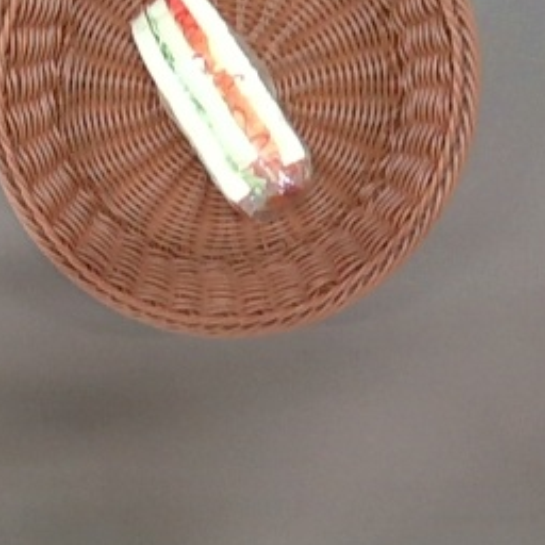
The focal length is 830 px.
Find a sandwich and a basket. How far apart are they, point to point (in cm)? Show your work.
Sandwich: at (220, 94), depth ≈ 44.4 cm
Basket: at (360, 184), depth ≈ 54.5 cm
Difference across the image ≈ 10.0 cm
Depth difference = 54.5 − 44.4 = 10.1 cm
Straight-line distance = √(difference across the image² + depth difference²) = √(10.0² + 10.1²) = 14.2 cm
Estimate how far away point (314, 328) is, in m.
0.593
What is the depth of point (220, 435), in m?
0.624
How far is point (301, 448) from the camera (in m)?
0.626
